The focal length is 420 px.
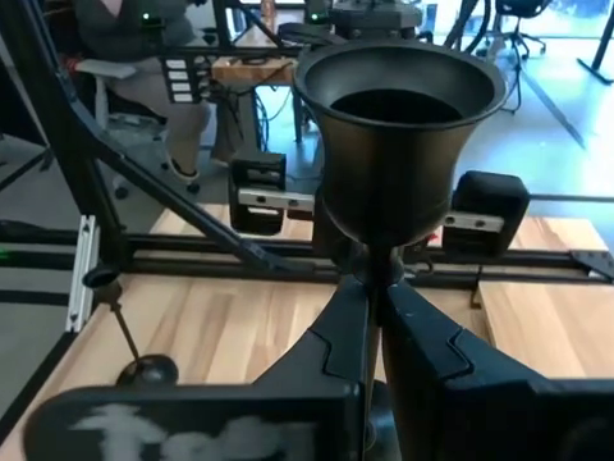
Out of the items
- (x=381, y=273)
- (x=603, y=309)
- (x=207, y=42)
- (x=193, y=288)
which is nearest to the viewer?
(x=381, y=273)

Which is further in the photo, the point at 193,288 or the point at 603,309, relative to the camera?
the point at 193,288

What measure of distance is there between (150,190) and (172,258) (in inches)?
5.48

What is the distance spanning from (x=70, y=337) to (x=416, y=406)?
1.935 ft

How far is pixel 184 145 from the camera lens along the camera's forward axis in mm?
2094

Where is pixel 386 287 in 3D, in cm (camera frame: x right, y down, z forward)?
(1.9, 1.3, 9.5)

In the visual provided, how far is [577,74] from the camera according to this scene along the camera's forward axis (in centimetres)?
372.2

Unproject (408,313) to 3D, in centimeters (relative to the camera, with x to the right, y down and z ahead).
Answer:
(2.0, 1.6, 8.1)

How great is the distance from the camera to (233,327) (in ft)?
1.798

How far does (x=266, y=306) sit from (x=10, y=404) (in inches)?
11.83

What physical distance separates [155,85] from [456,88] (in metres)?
1.981

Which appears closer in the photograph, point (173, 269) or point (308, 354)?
point (308, 354)

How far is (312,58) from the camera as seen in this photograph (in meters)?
0.094

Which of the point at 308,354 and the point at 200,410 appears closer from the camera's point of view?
the point at 200,410

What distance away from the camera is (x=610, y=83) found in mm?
3484

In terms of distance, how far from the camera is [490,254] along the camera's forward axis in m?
0.273

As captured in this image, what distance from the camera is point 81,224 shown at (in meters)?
0.581

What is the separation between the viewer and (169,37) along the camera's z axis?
1658mm

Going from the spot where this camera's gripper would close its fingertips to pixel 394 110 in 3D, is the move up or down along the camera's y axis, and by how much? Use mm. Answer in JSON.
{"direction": "up", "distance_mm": 48}

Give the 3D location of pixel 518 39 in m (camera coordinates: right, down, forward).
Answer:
(2.128, -1.923, 3.971)

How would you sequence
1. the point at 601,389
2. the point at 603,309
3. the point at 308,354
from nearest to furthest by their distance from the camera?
the point at 601,389, the point at 308,354, the point at 603,309

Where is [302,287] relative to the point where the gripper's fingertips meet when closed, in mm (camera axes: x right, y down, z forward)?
(-25, 63, 490)

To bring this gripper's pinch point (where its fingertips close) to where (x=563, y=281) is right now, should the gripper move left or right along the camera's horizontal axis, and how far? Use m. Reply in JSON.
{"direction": "right", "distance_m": 0.319}

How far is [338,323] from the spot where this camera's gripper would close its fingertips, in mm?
34

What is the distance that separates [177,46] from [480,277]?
1.439 meters

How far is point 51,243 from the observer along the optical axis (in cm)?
69.1

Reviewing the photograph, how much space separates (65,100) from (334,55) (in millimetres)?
484
